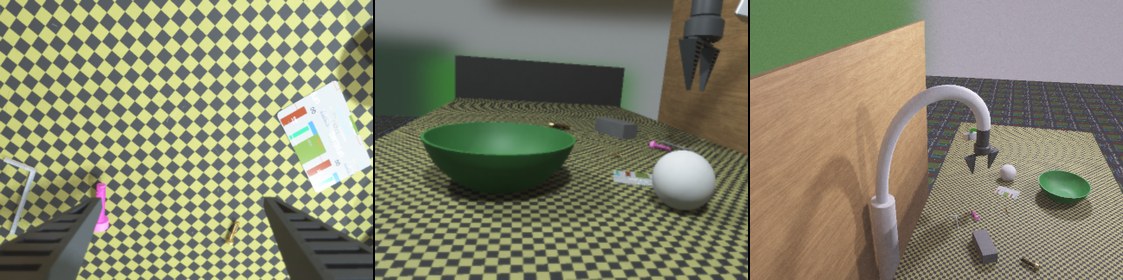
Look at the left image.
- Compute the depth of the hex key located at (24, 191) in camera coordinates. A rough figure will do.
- ~25 centimeters
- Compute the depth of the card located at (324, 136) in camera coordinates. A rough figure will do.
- ~24 centimeters
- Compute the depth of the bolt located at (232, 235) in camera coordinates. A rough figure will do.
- ~26 centimeters
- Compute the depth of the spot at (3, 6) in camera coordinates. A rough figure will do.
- ~21 centimeters
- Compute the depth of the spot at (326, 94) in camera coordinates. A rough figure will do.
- ~23 centimeters
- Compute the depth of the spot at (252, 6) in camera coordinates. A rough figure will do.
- ~21 centimeters
